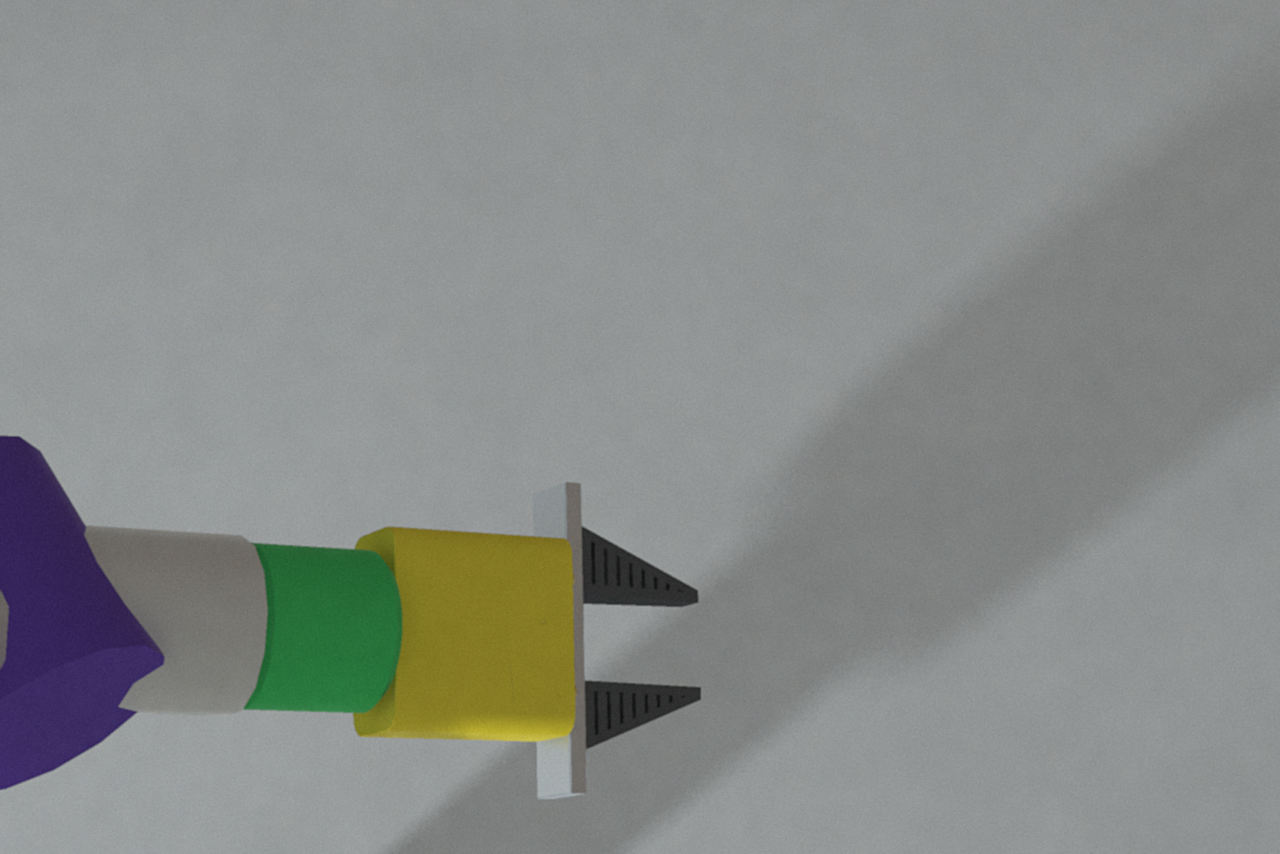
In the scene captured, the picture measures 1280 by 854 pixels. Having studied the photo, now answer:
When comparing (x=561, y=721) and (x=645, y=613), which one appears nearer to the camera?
(x=561, y=721)

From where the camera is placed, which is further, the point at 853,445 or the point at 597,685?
the point at 853,445

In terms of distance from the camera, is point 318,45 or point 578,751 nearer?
point 578,751

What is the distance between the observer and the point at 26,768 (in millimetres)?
717

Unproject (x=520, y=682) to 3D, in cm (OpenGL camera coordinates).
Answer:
(-3.5, -7.6, -77.0)

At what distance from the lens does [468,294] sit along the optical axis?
45.14 inches

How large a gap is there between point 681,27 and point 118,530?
55.0 centimetres

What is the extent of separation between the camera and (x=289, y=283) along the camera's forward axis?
114.7cm

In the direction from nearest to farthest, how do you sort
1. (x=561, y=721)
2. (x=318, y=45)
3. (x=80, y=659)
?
(x=80, y=659), (x=561, y=721), (x=318, y=45)

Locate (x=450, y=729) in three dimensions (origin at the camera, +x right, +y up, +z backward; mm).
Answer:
(-55, -88, -760)

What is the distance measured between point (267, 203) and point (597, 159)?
149 millimetres

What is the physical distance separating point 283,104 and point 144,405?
0.524 ft

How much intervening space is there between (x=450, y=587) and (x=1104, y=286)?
0.481 m

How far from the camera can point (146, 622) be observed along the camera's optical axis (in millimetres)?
708

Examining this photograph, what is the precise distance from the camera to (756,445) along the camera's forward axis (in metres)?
1.119

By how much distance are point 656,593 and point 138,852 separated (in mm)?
332

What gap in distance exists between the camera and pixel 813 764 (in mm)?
1061

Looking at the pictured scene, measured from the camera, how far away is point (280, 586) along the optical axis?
0.732 metres

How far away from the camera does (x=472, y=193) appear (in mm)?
1167

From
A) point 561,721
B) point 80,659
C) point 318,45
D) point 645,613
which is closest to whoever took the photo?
point 80,659

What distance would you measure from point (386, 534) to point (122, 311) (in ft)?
1.355

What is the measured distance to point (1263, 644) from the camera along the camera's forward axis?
108.6 cm

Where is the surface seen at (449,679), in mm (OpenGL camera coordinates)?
(-56, -74, -759)
